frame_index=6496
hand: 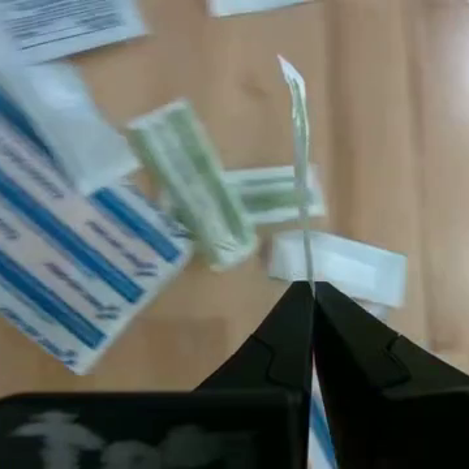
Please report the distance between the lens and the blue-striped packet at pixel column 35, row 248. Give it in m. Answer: 0.131 m.
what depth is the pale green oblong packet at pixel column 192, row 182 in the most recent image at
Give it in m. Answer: 0.151 m.
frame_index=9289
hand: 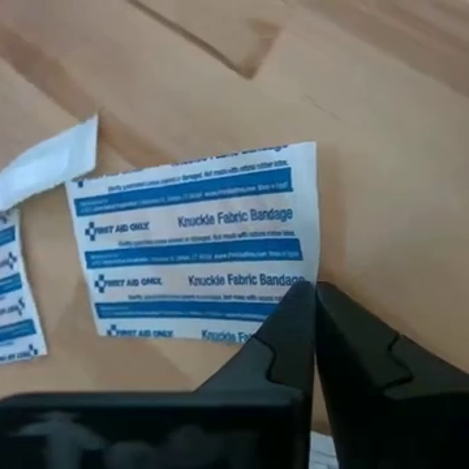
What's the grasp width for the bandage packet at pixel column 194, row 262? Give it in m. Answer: 0.055 m.
